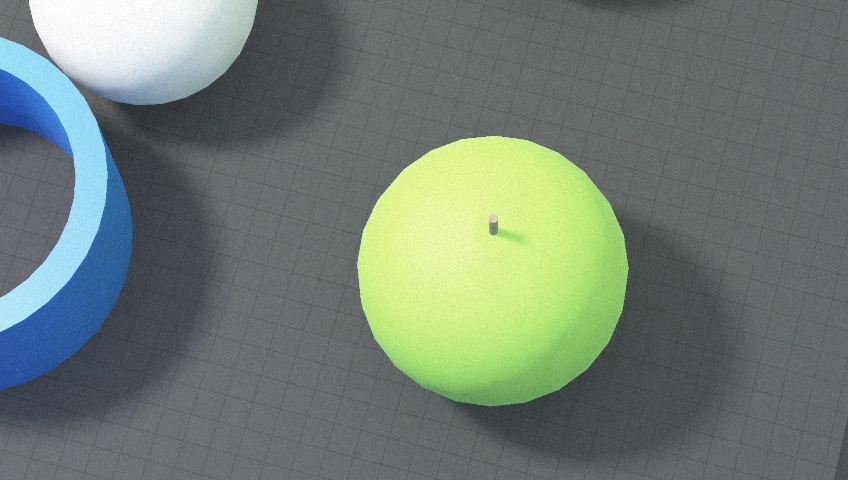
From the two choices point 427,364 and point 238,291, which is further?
point 238,291

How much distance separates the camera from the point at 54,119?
656 mm

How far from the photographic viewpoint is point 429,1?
700 mm

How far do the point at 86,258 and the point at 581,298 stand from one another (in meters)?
0.136

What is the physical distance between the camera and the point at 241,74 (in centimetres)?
69.4

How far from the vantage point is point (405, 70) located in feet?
2.274

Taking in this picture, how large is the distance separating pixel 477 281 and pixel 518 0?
0.430 feet

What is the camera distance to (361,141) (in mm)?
686

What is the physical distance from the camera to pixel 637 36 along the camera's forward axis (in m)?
0.695

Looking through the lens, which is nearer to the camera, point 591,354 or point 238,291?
point 591,354

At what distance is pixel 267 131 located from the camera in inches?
27.08

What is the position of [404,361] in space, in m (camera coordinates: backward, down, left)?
(-0.621, 0.033, 0.005)

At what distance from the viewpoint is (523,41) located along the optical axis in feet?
2.281

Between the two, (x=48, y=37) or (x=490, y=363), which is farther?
(x=48, y=37)

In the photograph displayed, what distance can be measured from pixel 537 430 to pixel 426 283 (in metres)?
0.075

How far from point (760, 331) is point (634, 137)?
0.070 m

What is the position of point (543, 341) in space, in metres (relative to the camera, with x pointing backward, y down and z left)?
(-0.606, 0.027, -0.032)

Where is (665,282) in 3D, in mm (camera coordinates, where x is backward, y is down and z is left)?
(-669, 12, -71)

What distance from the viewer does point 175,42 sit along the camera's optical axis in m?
0.641

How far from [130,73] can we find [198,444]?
108 millimetres

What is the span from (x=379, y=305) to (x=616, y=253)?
0.215 ft
